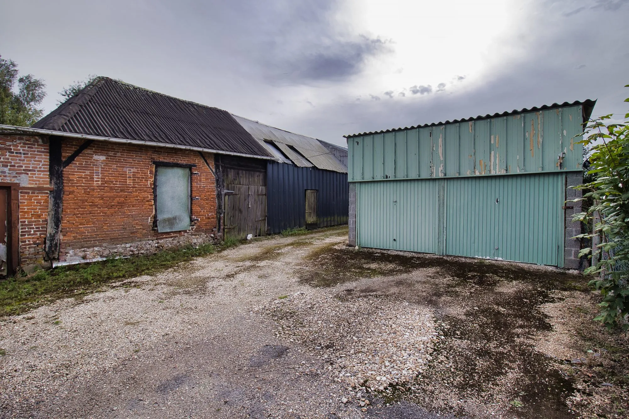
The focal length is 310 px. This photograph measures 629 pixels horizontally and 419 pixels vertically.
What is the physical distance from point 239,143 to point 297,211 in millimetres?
4002

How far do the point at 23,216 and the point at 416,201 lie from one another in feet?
30.1

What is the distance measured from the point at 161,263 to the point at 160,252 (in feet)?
3.99

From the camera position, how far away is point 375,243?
9141 millimetres

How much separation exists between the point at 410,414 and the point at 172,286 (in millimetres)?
4875

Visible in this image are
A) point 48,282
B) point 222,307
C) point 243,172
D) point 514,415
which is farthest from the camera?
point 243,172

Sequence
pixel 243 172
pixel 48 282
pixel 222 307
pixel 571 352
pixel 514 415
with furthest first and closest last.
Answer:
pixel 243 172, pixel 48 282, pixel 222 307, pixel 571 352, pixel 514 415

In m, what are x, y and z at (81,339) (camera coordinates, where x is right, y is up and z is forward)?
(-2.79, -1.55, 3.66)

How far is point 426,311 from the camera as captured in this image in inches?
169

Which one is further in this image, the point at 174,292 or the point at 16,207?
the point at 16,207

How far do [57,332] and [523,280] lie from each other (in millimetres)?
7437

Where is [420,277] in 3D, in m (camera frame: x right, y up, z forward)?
(2.09, -1.35, 6.08)

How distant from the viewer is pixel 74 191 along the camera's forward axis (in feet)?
23.9

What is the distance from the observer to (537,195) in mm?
6730

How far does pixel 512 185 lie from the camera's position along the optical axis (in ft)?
23.1

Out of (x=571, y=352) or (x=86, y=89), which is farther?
(x=86, y=89)

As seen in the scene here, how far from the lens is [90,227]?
298 inches

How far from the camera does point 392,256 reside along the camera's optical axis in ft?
27.2

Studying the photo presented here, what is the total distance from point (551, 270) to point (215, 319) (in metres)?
6.71

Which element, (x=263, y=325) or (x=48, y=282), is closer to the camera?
(x=263, y=325)

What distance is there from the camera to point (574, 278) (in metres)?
5.91

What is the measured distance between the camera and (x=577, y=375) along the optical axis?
2.80 m

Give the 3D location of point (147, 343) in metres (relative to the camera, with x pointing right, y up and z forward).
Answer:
(-1.92, -1.55, 3.54)
